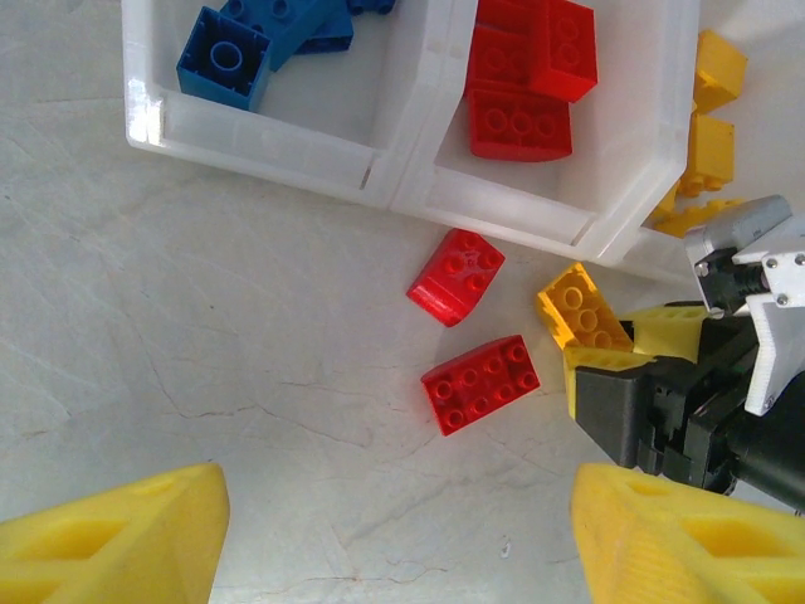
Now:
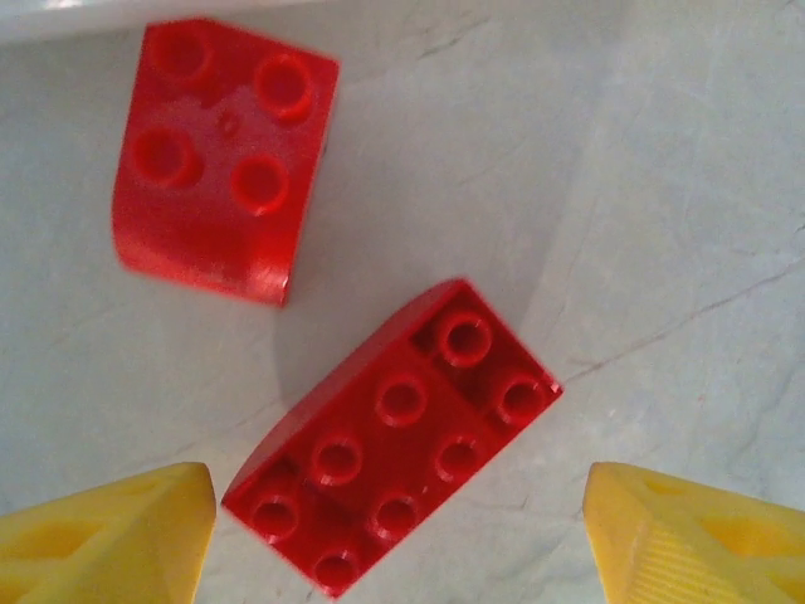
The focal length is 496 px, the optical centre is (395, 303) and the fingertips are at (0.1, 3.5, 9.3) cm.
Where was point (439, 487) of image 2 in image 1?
[496, 401]
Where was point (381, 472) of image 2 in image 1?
[480, 388]
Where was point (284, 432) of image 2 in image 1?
[450, 364]
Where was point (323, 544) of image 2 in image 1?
[453, 407]
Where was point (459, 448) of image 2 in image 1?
[506, 389]
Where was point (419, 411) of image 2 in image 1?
[498, 370]
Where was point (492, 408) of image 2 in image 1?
[518, 380]
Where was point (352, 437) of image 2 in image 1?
[476, 371]
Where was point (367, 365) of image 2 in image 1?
[485, 350]
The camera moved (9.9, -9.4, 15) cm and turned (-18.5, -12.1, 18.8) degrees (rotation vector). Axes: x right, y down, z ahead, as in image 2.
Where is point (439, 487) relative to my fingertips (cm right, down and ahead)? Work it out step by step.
Match in image 1: (496, 401)
Lens distortion: small
Corrected for the turn = (496, 401) rotated by (18.5, 12.1, -18.8) degrees = (612, 184)
Parallax in y = 184 - 487 = -303 px
Pixels from centre = 184 - 303 = -119 px
Depth = (focal length * move down - pixels from centre * move ahead) / parallax = (496 * (-9.4) - (-119) * 15) / (-303) = (-4662.4 - (-1785)) / (-303) = -2877.4 / (-303) = 9.5 cm
Right of the camera = (x - centre x) * depth / focal length = (439 - 395) * 9.5 / 496 = 0.8 cm
Down from the camera = (y - centre y) * depth / focal length = (487 - 303) * 9.5 / 496 = 3.5 cm
Offset = (right, down, depth) - fingertips = (0.8, 3.5, 9.5) - (0.1, 3.5, 9.3) = (0.7, 0.0, 0.2) cm
Is that point where the fingertips would close? yes
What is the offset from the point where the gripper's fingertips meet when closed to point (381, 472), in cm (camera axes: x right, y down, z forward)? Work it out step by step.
Match in image 1: (480, 388)
Lens distortion: small
Corrected for the turn = (480, 388) rotated by (18.5, 12.1, -18.8) degrees = (591, 176)
Parallax in y = 176 - 472 = -296 px
Pixels from centre = 176 - 303 = -127 px
Depth = (focal length * move down - pixels from centre * move ahead) / parallax = (496 * (-9.4) - (-127) * 15) / (-296) = (-4662.4 - (-1905)) / (-296) = -2757.4 / (-296) = 9.3 cm
Right of the camera = (x - centre x) * depth / focal length = (381 - 395) * 9.3 / 496 = -0.3 cm
Down from the camera = (y - centre y) * depth / focal length = (472 - 303) * 9.3 / 496 = 3.2 cm
Offset = (right, down, depth) - fingertips = (-0.3, 3.2, 9.3) - (0.1, 3.5, 9.3) = (-0.4, -0.3, 0.0) cm
Is that point where the fingertips would close? yes
